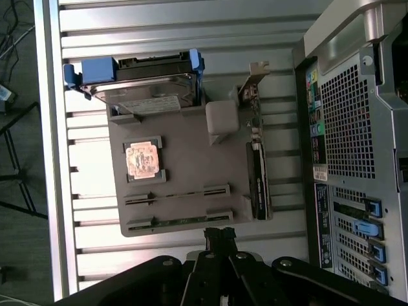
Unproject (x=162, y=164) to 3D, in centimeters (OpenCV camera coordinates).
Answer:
(-5.8, 1.6, 35.6)

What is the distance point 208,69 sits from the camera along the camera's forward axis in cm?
37.3

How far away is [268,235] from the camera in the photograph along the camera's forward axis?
36.9cm

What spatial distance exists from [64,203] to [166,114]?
19.7 centimetres

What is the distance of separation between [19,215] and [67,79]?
1.265 meters

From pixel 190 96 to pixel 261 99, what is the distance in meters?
0.134

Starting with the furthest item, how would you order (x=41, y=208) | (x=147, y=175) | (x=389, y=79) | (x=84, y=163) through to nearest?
(x=41, y=208) → (x=84, y=163) → (x=147, y=175) → (x=389, y=79)

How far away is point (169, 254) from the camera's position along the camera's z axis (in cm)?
36.6

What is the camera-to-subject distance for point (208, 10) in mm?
375

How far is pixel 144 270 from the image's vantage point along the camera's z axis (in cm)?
9.1

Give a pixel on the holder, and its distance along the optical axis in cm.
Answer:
(185, 152), 35.7 cm

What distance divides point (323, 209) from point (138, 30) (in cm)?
36.8

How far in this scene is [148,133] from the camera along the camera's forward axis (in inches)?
14.06

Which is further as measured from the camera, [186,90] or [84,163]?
[84,163]

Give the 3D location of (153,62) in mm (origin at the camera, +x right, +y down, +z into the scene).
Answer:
(-43, -77, 216)

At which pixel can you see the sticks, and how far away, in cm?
(178, 192), 35.6 cm

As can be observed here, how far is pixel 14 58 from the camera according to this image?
46.10 inches

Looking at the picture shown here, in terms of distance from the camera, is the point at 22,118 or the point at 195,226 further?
the point at 22,118

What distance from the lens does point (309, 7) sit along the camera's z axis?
0.375 m
